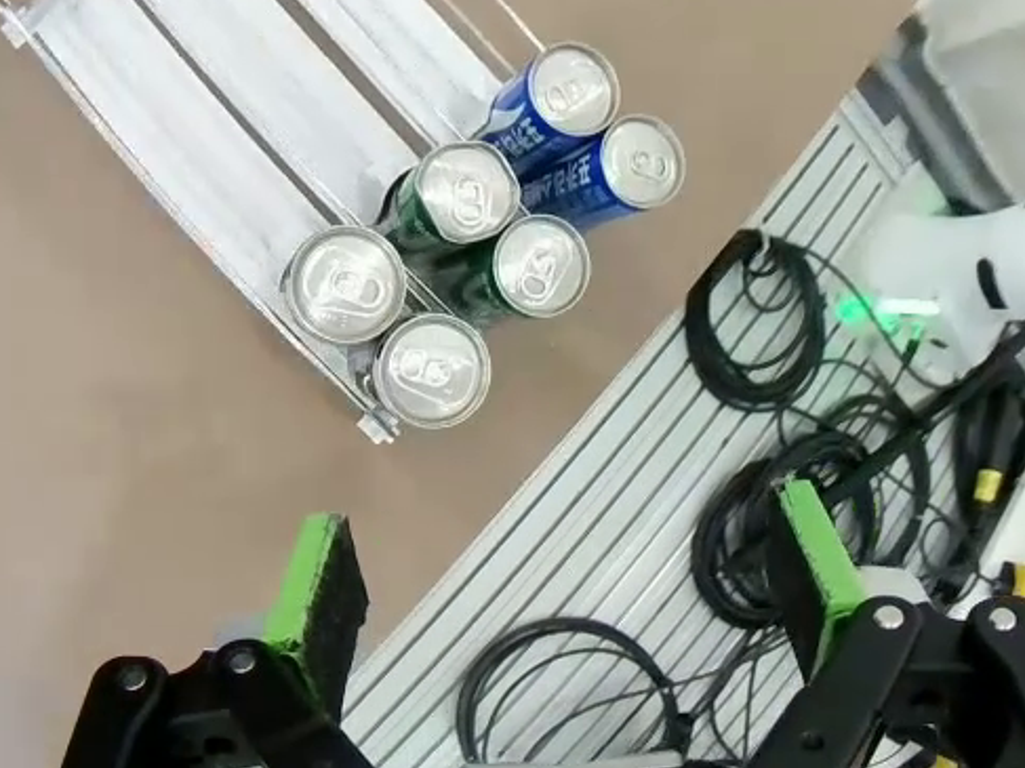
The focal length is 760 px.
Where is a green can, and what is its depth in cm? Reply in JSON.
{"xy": [449, 203], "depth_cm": 35.8}
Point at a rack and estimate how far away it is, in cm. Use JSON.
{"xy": [196, 17], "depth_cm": 43.4}
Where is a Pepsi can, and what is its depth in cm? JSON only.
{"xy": [628, 171], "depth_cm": 39.9}
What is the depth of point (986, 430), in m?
0.890
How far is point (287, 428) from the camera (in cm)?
45.5
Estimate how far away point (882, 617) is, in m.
0.095
